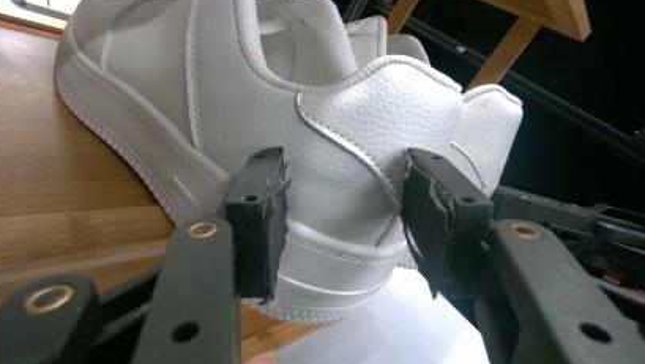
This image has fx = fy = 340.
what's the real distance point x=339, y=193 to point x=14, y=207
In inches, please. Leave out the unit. 4.5
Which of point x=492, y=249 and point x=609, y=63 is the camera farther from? point x=609, y=63
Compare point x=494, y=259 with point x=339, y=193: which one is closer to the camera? point x=494, y=259
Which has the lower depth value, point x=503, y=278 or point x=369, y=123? point x=503, y=278
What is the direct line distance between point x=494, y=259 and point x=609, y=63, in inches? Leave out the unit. 47.8
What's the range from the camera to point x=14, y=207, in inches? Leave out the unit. 4.7
